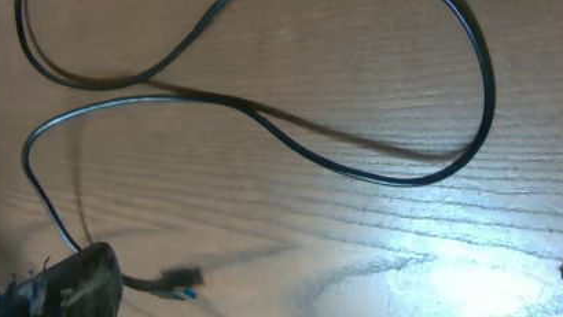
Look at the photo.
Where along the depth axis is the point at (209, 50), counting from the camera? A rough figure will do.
I'd say 11 in.

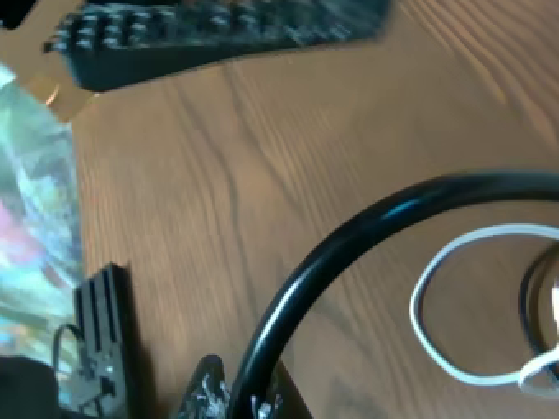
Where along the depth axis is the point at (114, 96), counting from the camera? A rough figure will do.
I'd say 30 in.

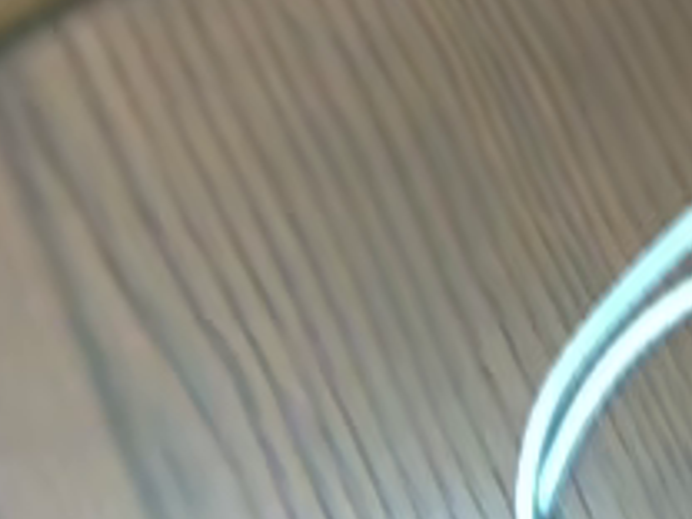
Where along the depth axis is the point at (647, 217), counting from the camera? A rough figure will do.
I'd say 7 in.

